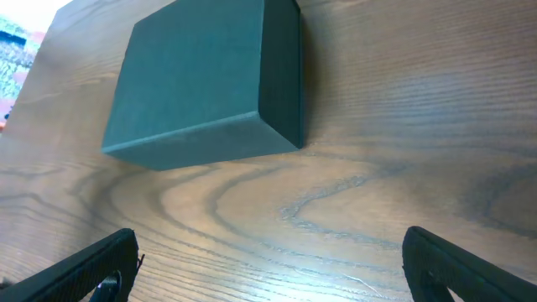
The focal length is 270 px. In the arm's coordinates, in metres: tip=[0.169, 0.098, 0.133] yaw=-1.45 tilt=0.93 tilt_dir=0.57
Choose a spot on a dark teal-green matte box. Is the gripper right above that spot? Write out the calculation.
Dark teal-green matte box: at (207, 108)
Spot straight below the gripper: (360, 254)
Offset right in the image: about -0.090 m
Offset up in the image: about 0.112 m
Image right, in the arm's axes = (cos(yaw), sin(yaw)) = (cos(-1.45), sin(-1.45)) = (0.121, -0.993)
Image up, in the arm's axes = (-sin(yaw), cos(yaw)) = (0.993, 0.121)
Move = offset right * image right + offset up * image up = -0.090 * (0.121, -0.993) + 0.112 * (0.993, 0.121) = (0.100, 0.103) m
New position = tip + move = (0.169, 0.098) + (0.100, 0.103) = (0.269, 0.201) m
Length of the move = sqrt(0.100^2 + 0.103^2) = 0.144 m
Lined up (within 0.02 m)? 0.144 >= 0.02, so no
